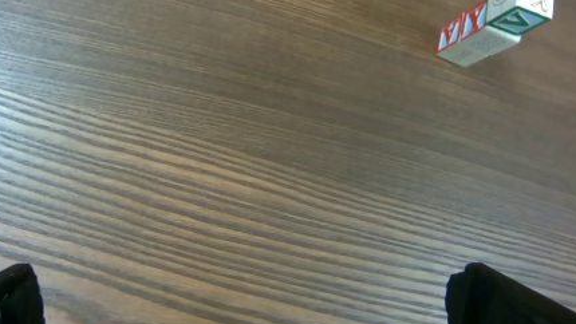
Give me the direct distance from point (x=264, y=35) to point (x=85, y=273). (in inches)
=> 8.3 in.
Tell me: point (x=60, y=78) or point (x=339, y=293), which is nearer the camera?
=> Point (x=60, y=78).
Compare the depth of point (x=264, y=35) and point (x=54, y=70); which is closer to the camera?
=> Point (x=54, y=70).
